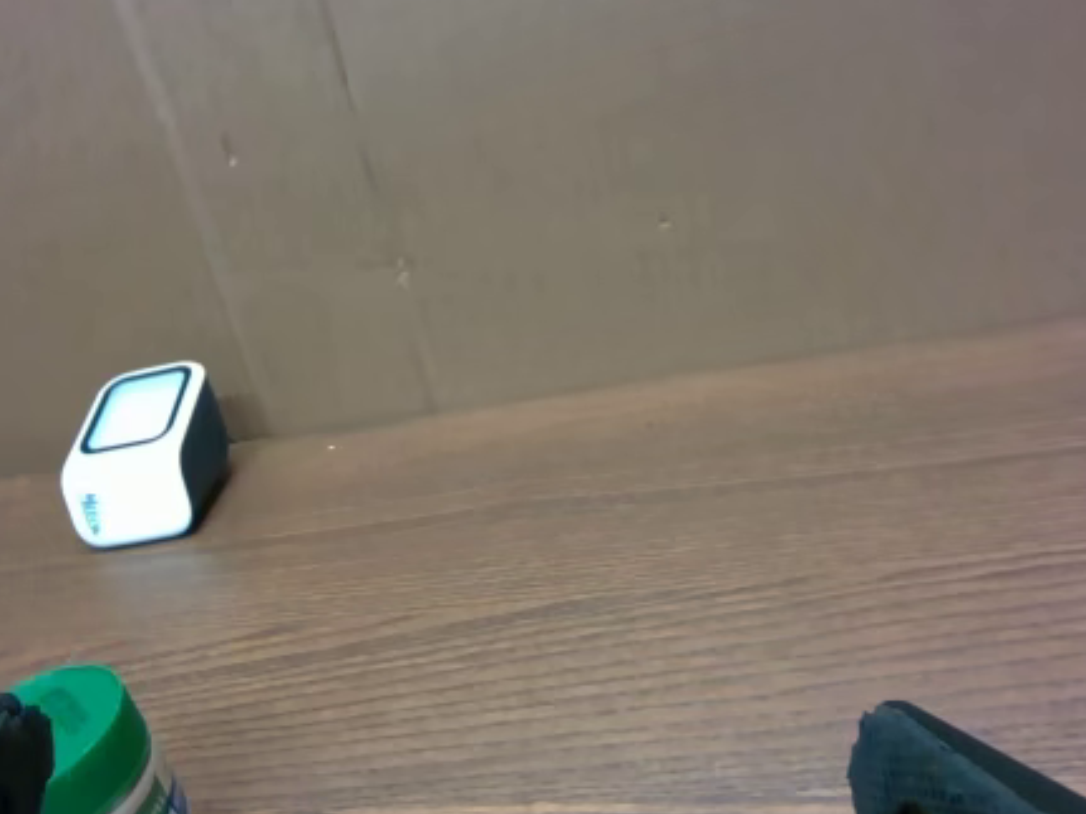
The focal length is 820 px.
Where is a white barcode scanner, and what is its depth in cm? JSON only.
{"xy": [147, 464], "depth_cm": 55.0}
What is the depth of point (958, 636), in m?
0.331
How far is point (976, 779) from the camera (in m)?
0.075
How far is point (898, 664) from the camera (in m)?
0.325
